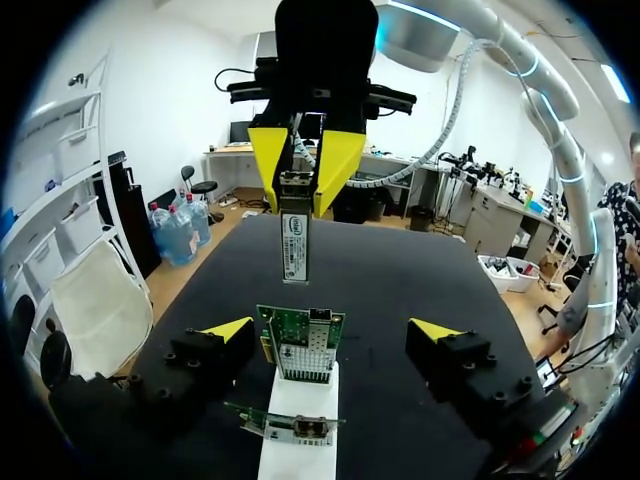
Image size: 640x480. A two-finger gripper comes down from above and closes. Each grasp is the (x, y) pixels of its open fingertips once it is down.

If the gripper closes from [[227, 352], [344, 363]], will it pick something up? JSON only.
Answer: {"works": false, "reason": "misses"}

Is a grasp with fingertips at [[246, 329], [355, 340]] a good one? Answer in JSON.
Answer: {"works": true}

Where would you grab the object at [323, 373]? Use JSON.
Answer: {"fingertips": [[246, 330], [355, 337]]}

